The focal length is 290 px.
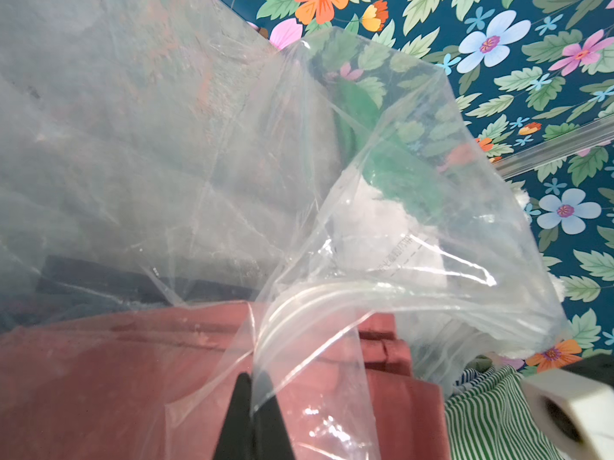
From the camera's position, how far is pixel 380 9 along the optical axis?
38.5 cm

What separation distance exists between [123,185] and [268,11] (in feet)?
1.006

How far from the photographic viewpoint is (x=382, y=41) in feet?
1.393

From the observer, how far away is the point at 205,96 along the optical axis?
252mm

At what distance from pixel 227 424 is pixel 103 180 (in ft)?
0.530

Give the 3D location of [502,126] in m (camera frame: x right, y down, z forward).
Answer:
(0.377, -0.193, 0.633)

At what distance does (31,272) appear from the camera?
126 millimetres

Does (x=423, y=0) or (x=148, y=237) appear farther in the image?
(x=423, y=0)

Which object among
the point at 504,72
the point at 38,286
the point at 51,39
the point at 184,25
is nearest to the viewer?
the point at 38,286

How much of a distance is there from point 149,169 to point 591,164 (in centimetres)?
82.6

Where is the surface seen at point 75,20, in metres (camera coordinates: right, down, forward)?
(-0.164, -0.140, 0.177)

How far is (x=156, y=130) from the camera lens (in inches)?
8.00

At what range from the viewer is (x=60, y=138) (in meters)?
0.151

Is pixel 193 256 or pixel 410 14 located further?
pixel 410 14

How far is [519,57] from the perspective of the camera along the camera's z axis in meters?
0.493

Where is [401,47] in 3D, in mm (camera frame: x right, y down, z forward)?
(133, -248, 438)

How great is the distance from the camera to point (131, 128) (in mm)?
188

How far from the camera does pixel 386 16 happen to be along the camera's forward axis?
1.297 feet

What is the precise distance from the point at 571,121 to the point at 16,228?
0.859 metres

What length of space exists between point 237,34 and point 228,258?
0.257 m

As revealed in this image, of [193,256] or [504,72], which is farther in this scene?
[504,72]

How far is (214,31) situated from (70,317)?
0.291 metres

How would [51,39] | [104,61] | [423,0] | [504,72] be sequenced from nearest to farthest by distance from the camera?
[51,39], [104,61], [423,0], [504,72]
